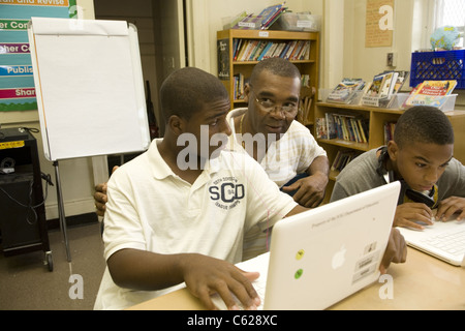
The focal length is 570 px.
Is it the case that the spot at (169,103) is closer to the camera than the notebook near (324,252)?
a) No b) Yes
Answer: a
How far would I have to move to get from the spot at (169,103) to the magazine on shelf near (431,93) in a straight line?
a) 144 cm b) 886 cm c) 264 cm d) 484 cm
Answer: a
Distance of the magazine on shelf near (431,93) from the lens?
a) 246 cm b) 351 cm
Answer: a
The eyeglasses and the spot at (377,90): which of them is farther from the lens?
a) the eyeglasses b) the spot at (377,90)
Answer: b
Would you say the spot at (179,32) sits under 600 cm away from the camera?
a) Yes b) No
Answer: a
